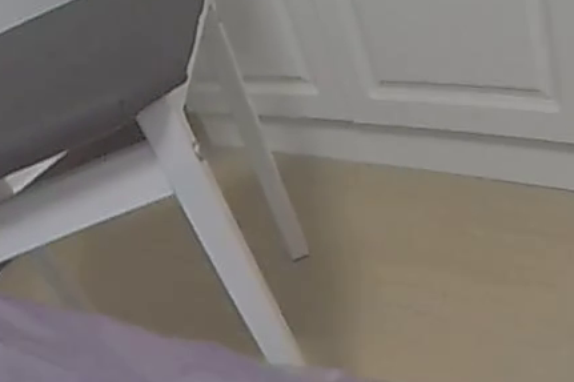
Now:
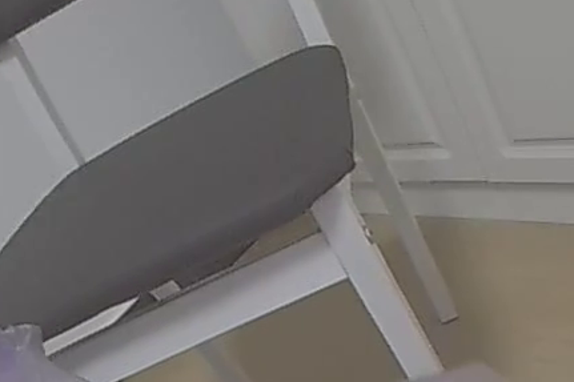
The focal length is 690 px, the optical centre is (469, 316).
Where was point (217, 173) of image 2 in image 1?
[51, 80]
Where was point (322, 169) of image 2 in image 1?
[155, 79]
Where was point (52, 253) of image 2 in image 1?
out of view
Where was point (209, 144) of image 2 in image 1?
[52, 52]
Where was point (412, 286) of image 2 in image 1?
[256, 217]
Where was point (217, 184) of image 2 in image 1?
[49, 90]
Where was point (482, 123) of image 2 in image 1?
[349, 61]
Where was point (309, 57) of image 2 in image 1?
out of view
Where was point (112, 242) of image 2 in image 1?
out of view
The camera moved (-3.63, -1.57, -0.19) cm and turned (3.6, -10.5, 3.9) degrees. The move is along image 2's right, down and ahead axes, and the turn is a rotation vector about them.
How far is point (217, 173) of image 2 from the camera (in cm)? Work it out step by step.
Match in image 1: (51, 80)
Lens distortion: too large to triangulate
Depth by eye ≈ 49.1 cm
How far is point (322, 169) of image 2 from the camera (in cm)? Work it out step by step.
Match in image 1: (155, 79)
Lens distortion: too large to triangulate
Depth by eye ≈ 43.6 cm
